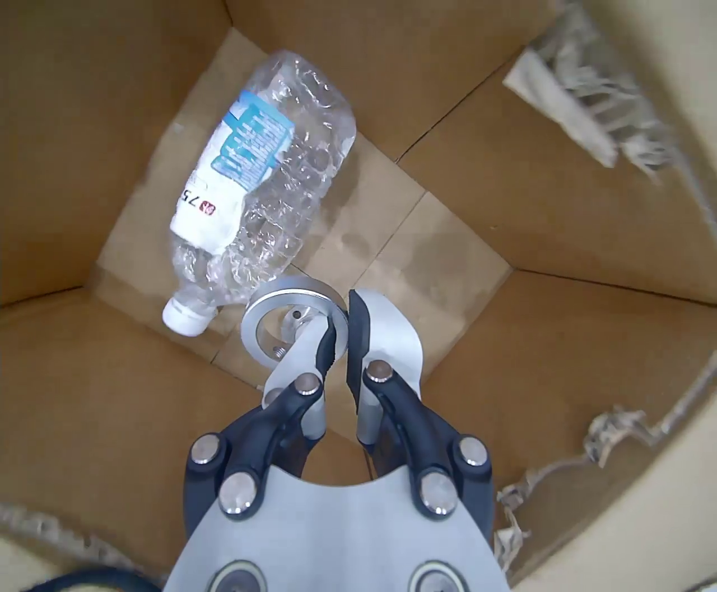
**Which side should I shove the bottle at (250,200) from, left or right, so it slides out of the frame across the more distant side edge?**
Left.

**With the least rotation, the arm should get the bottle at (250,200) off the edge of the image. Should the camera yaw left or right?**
Right.

